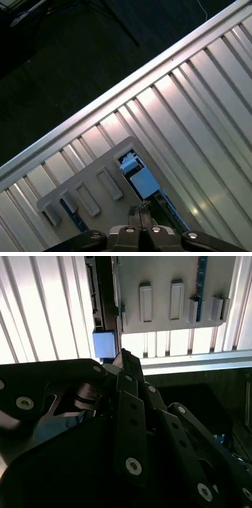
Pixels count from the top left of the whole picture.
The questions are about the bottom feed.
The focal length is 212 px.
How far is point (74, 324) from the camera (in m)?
0.35
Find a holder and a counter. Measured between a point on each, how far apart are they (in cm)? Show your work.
Holder: at (177, 301), depth ~ 31.6 cm
Counter: at (23, 305), depth ~ 33.8 cm
Gap in the image plane ~ 24.1 cm
Depth gap = 33.8 - 31.6 = 2.2 cm
Straight-line distance = sqrt(gap in the image plane**2 + depth gap**2) = sqrt(24.1**2 + 2.2**2) = 24.2 cm
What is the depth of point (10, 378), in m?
0.08
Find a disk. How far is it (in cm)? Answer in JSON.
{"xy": [99, 300], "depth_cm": 18.5}
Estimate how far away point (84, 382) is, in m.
0.10
